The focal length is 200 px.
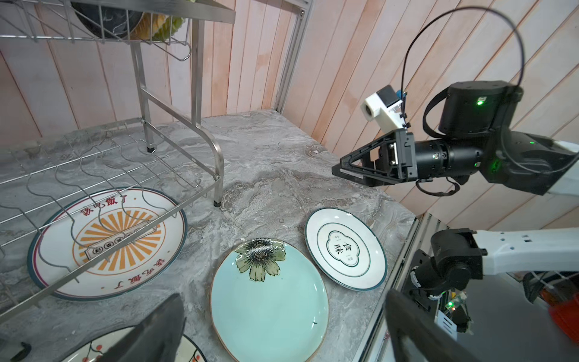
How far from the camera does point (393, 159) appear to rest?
268 millimetres

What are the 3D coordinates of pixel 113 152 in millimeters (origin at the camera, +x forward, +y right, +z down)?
(471, -397, -71)

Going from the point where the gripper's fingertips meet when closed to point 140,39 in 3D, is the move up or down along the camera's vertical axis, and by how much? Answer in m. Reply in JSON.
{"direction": "up", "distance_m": 0.205}

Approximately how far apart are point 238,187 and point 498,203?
0.736m

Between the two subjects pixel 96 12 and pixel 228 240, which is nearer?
pixel 96 12

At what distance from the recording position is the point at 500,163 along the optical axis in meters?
0.270

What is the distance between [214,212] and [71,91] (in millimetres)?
405

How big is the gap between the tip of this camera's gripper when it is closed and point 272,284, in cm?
29.0

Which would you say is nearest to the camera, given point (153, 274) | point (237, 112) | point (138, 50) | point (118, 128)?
point (153, 274)

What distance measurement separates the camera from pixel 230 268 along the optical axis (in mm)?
350

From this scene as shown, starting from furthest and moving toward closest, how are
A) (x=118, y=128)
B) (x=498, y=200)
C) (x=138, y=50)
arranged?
(x=498, y=200)
(x=118, y=128)
(x=138, y=50)

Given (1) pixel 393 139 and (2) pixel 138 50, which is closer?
(1) pixel 393 139

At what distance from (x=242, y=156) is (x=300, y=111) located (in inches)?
17.00

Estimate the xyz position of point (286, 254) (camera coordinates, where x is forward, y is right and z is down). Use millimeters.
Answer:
(402, 5, 128)

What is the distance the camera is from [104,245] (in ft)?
1.086

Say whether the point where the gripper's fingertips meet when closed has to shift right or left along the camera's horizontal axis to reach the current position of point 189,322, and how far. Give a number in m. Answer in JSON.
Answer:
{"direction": "left", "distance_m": 0.138}

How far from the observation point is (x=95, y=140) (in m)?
0.482

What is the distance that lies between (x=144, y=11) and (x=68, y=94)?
0.454 m

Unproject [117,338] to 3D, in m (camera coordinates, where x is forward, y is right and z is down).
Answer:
(0.259, -0.213, 0.183)

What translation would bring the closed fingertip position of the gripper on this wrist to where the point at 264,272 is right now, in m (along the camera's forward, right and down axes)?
(0.275, -0.037, 0.099)

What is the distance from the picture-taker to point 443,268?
0.393 meters

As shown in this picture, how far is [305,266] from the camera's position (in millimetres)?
393

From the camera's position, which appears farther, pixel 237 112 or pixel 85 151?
pixel 237 112

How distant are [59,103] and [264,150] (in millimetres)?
481

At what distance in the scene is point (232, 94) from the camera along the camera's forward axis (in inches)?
29.55

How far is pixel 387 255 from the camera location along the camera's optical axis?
0.498m

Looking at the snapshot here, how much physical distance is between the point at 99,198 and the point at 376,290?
574 millimetres
